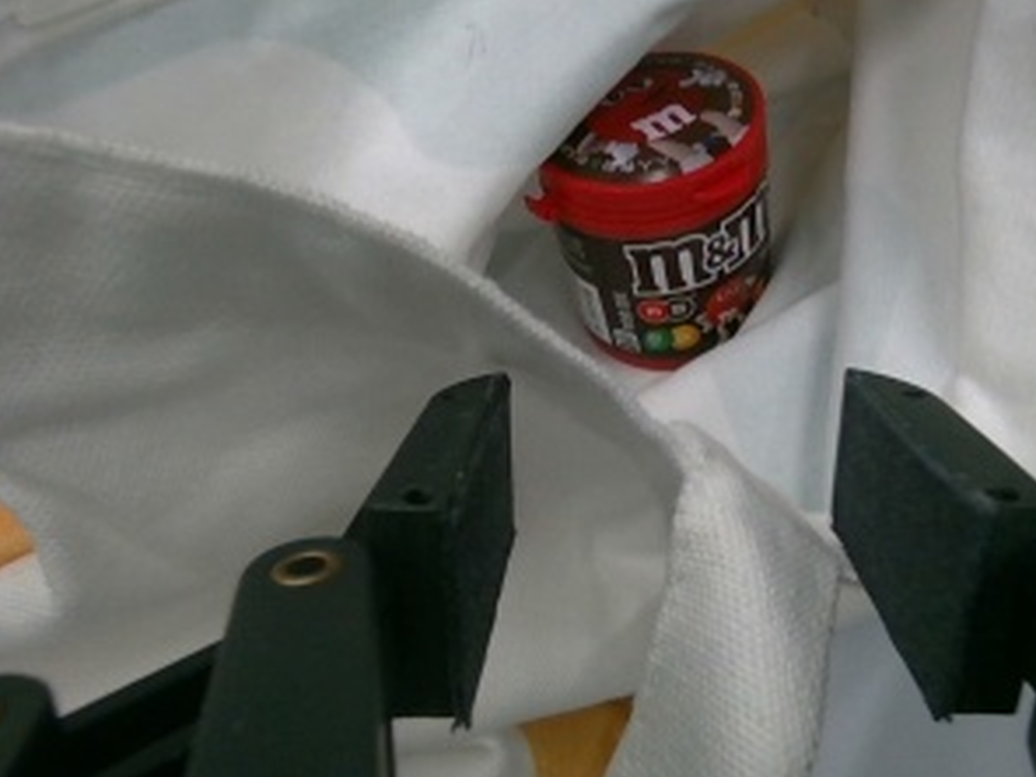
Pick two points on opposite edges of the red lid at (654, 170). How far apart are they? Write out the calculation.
True size ≈ 6.1 cm
Edge pixels: (597, 233), (745, 74)
Size in the image = √((745 − 597)² + (233 − 74)²) = 217 px
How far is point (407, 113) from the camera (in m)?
0.205
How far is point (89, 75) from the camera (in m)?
0.169
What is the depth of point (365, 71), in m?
0.207
